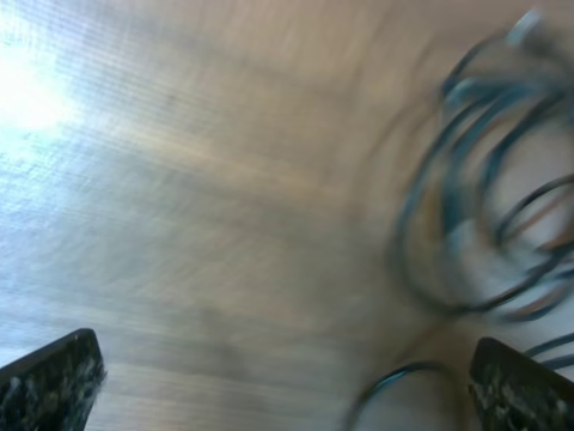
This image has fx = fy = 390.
Pixel (256,25) lies at roughly 6.6in from the camera.
Pixel (48,52) appears at a camera distance of 6.0in.
From where the picture was taken, pixel (419,113) is about 7.3in away.
Looking through the camera, pixel (160,206) is about 6.4in away.
Pixel (514,138) is at a depth of 7.7in.
Between pixel (256,25) and pixel (48,52), the distance is 3.3in.
